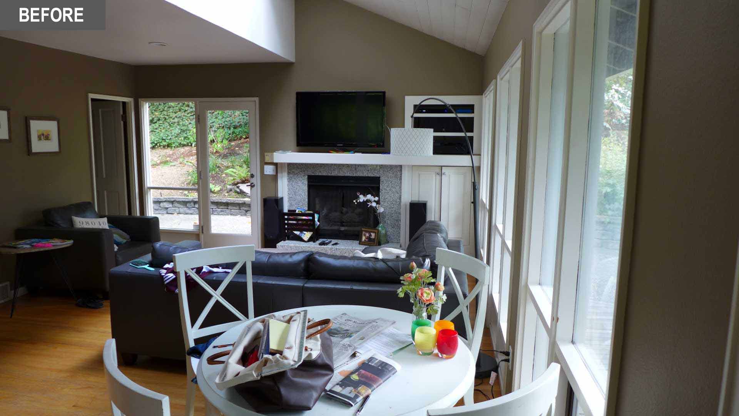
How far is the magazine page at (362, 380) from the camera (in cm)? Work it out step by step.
Opposite edges: (336, 400), (390, 359)
Physical span ≈ 21.4 cm
Span in the image = √((390 − 336)² + (400 − 359)²) = 68 px
Focal length ≈ 490 px
Distance from the camera = focal length × physical span / span in the image = 490 × 21.4 / 68 = 154.2 cm
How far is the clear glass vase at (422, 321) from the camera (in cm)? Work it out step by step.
Opposite edges: (417, 300), (414, 340)
Physical span ≈ 15.1 cm
Span in the image = √((417 − 414)² + (340 − 300)²) = 40 px
Distance from the camera = focal length × physical span / span in the image = 490 × 15.1 / 40 = 185.0 cm
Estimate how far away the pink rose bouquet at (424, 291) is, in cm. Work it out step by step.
Opposite edges: (400, 277), (438, 318)
Physical span ≈ 21.0 cm
Span in the image = √((438 − 400)² + (318 − 277)²) = 56 px
Distance from the camera = focal length × physical span / span in the image = 490 × 21.0 / 56 = 183.8 cm
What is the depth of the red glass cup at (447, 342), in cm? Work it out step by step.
Opposite edges: (447, 328), (447, 358)
Physical span ≈ 10.6 cm
Span in the image = 358 − 328 = 30 px
Distance from the camera = focal length × physical span / span in the image = 490 × 10.6 / 30 = 173.1 cm
